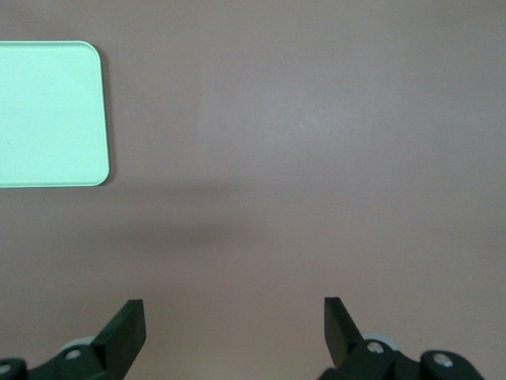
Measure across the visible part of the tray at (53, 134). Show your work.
Actual size ≈ 26.8 cm
Edge pixels: (54, 41), (54, 185)
Size in pixels = 185 − 41 = 144 px
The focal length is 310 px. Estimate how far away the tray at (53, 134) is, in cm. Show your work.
Distance from the camera = focal length × actual size ÷ size in pixels = 310 × 26.8 ÷ 144 = 57.7 cm
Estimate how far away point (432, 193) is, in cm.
61.0
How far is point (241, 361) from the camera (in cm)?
66.1
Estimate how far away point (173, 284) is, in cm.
63.3
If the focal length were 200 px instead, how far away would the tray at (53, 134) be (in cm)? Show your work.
Distance from the camera = focal length × actual size ÷ size in pixels = 200 × 26.8 ÷ 144 = 37.2 cm
